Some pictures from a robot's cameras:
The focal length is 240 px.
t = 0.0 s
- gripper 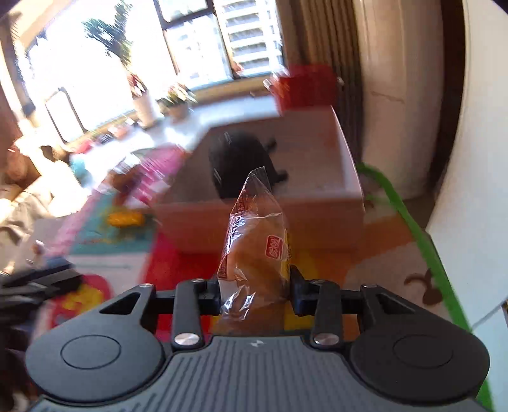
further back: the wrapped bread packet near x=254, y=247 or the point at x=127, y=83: The point at x=127, y=83.
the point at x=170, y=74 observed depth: 2.43 metres.
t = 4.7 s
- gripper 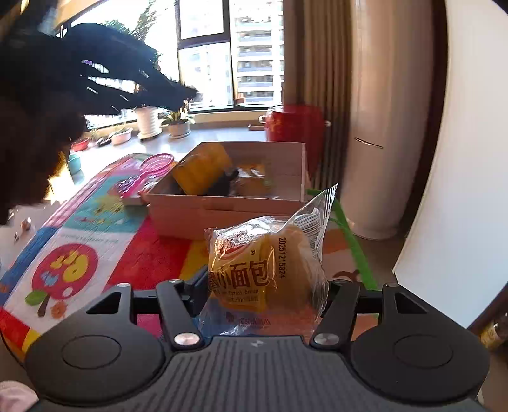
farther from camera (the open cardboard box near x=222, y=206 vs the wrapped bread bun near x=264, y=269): The open cardboard box.
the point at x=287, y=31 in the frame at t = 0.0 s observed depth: 0.78 metres.
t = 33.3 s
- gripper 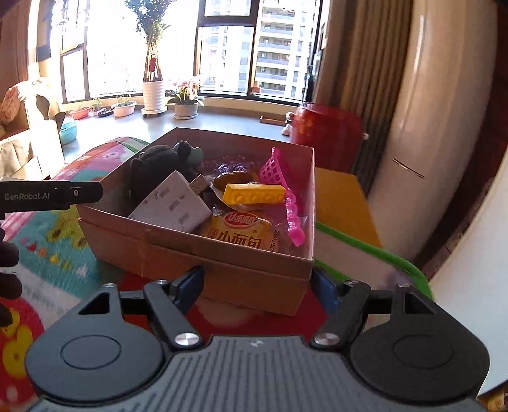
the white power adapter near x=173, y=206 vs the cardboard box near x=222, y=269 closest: The cardboard box.
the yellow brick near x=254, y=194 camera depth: 0.22 metres.
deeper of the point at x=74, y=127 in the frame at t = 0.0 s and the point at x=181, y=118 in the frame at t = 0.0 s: The point at x=74, y=127 in the frame at t = 0.0 s.
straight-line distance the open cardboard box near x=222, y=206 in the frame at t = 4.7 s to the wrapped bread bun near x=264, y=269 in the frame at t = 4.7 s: 0.17 metres.
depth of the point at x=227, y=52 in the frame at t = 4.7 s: 2.36 metres.
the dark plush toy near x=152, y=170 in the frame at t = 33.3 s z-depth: 0.22 metres.
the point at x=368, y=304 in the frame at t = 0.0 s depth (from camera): 0.07 metres.
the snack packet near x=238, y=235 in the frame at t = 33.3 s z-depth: 0.20 metres.
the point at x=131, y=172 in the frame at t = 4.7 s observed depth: 0.49 metres.
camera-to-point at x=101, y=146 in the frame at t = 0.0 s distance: 2.52 metres.
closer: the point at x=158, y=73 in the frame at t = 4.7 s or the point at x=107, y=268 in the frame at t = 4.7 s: The point at x=158, y=73 in the frame at t = 4.7 s.
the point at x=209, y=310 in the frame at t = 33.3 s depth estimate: 0.18 metres.
